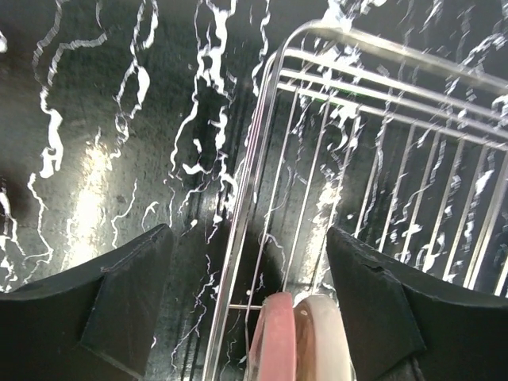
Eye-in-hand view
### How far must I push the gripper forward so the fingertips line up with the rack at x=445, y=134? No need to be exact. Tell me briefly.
About 18 centimeters along the axis.

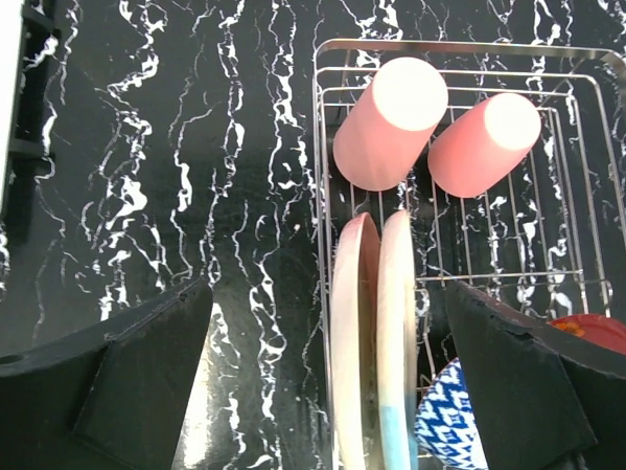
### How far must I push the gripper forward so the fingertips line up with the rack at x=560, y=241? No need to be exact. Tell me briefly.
About 22 centimeters along the axis.

